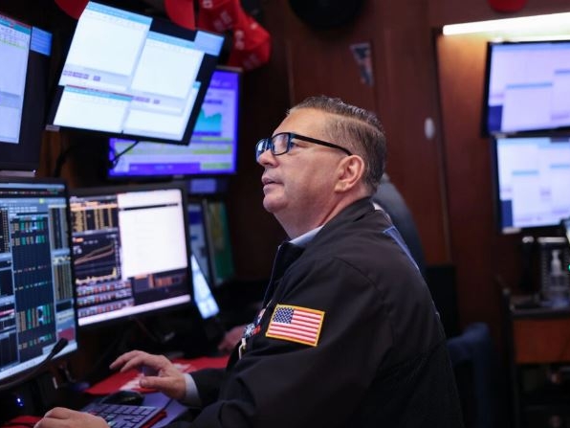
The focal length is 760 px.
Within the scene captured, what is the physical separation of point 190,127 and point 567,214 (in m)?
1.93

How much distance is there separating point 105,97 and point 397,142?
1.74 metres

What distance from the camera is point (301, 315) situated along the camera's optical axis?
50.7 inches

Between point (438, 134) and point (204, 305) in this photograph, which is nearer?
point (204, 305)

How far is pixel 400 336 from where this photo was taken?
133 centimetres

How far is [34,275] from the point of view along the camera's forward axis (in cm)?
172

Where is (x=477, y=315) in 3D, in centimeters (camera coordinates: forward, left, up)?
(364, -93, -49)

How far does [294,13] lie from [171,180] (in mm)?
1120

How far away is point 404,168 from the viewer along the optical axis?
140 inches

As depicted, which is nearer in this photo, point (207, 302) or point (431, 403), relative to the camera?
point (431, 403)

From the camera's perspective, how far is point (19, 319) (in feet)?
5.43

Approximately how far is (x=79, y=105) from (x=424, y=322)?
3.84 ft

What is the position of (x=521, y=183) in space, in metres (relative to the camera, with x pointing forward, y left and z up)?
(3.48, -1.10, 0.14)

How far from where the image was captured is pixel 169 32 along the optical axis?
2292mm

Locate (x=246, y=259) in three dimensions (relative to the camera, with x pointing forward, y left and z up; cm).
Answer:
(377, 19, -23)

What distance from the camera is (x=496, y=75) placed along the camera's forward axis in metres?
3.52

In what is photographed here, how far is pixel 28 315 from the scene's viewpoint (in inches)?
66.4

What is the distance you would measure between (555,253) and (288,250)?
6.89 feet

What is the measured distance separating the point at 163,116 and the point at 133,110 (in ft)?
0.47

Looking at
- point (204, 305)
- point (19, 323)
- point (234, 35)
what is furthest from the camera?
point (234, 35)

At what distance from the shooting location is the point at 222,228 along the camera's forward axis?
11.6 ft

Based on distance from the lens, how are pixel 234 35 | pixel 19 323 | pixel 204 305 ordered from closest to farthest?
1. pixel 19 323
2. pixel 204 305
3. pixel 234 35

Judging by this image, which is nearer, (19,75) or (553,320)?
(19,75)
